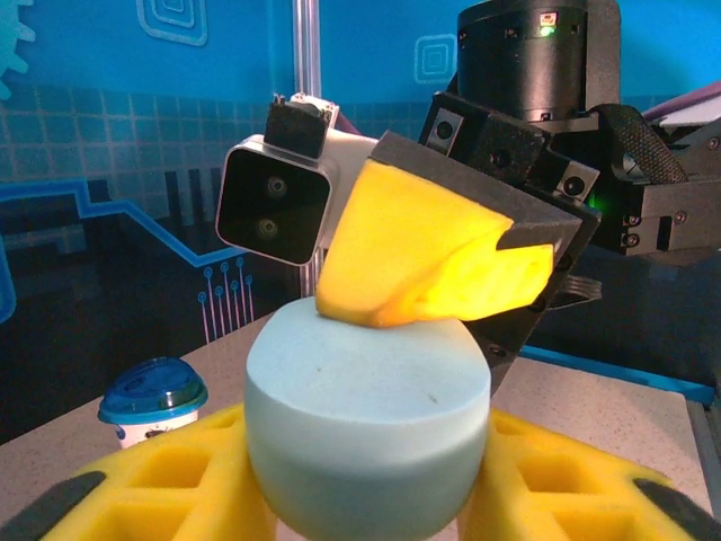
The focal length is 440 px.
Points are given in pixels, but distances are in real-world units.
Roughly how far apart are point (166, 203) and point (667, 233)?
63.7 centimetres

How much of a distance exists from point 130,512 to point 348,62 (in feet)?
2.854

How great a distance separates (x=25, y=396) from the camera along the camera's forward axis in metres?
0.522

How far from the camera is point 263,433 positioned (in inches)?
2.59

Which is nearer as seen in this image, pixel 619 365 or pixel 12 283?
pixel 12 283

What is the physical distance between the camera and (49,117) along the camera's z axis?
507 mm

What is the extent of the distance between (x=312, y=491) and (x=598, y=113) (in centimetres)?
20.5

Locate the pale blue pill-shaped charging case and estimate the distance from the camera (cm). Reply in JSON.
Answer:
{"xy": [366, 417], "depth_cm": 6.0}

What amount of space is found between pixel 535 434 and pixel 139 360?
27.06 inches

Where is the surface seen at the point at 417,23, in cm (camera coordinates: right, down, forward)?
(9.7, -41.8, 73.8)

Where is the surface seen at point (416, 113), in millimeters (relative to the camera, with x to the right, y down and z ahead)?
(99, -278, 777)

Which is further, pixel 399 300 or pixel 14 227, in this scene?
pixel 14 227

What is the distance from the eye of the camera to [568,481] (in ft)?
0.222

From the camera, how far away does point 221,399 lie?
0.600m

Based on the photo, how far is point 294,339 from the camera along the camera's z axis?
77 mm

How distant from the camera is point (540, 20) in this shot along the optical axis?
17.6 centimetres

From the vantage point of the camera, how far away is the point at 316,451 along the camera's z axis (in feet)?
0.199

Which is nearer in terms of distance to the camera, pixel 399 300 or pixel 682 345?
pixel 399 300
